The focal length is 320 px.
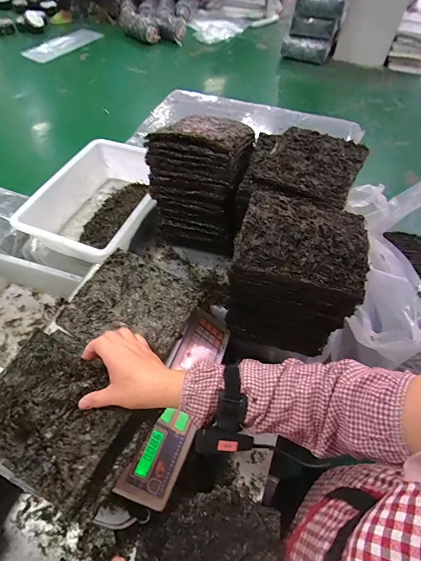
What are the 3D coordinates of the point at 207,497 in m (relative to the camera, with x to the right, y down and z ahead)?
(-0.006, 0.363, 0.529)

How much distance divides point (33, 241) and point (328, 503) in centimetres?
84.4

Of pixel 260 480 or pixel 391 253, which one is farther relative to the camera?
pixel 391 253

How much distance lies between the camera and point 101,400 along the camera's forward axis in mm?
421

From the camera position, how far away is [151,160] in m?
0.65

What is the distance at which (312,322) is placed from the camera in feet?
1.77

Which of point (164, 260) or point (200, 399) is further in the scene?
point (164, 260)

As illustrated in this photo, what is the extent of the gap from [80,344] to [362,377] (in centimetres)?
40.9

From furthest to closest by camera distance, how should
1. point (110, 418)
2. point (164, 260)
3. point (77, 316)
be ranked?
1. point (164, 260)
2. point (77, 316)
3. point (110, 418)

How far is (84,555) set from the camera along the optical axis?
23.31 inches

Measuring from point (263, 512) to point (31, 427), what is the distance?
0.39m

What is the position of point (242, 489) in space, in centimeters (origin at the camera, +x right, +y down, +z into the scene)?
(6.7, 43.2, 65.6)

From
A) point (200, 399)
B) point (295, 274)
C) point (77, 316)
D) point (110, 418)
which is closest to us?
point (200, 399)

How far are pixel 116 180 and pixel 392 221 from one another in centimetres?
88.4

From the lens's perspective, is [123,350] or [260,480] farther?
[260,480]

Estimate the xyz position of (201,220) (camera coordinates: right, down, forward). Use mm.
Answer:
(-20, -136, 724)

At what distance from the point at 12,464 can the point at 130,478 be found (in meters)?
0.16

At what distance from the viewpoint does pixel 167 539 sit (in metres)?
0.50

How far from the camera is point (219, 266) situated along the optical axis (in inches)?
30.95

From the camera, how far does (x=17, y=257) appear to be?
0.84 m

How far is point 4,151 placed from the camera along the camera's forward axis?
214.8 cm

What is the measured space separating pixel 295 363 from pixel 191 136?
441 millimetres

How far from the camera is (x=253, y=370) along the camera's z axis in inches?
16.06
